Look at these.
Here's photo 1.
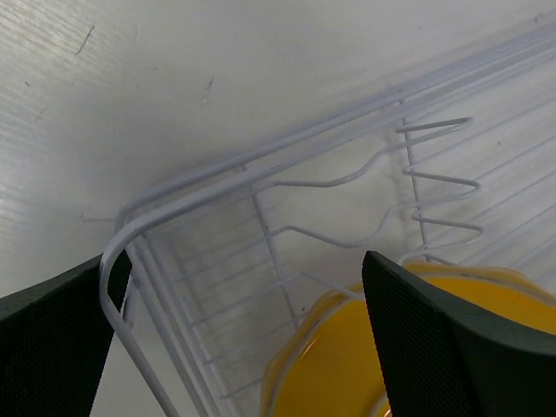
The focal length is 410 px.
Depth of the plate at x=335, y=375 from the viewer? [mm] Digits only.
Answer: 201
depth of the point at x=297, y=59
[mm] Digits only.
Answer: 240
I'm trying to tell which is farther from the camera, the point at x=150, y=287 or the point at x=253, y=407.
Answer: point at x=253, y=407
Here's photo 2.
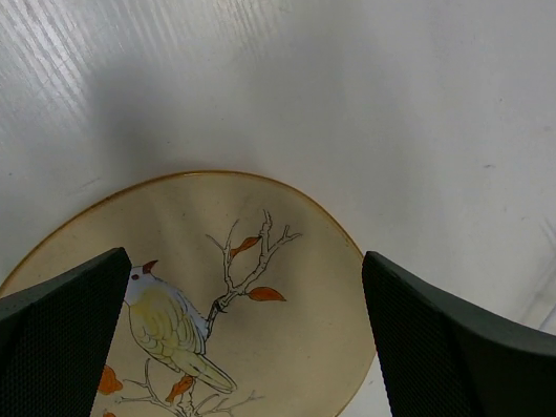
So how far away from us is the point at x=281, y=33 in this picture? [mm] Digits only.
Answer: 180
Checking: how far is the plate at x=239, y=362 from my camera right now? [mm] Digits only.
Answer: 237
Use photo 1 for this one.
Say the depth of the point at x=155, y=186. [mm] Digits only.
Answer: 224
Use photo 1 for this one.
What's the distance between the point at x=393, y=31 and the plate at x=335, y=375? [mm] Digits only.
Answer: 209
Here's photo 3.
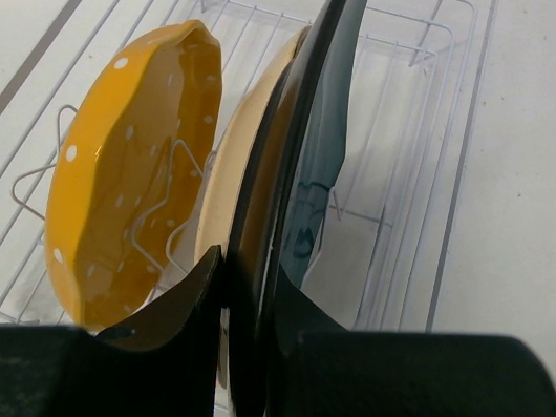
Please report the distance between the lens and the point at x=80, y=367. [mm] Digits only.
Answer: 37
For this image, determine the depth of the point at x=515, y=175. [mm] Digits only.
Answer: 376
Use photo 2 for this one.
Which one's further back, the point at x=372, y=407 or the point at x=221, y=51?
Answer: point at x=372, y=407
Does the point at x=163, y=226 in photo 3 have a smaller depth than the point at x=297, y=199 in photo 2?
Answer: No.
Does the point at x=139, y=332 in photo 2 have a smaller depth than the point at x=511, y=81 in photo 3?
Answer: Yes.
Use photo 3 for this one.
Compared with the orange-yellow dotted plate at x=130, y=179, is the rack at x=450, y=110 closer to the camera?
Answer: No.
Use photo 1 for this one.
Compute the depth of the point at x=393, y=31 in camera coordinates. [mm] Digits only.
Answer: 264
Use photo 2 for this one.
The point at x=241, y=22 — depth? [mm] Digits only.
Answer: 174
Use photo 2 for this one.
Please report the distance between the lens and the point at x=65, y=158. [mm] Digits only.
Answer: 177
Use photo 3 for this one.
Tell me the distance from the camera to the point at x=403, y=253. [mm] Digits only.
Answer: 348
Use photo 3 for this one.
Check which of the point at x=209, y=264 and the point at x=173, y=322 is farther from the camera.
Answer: point at x=209, y=264
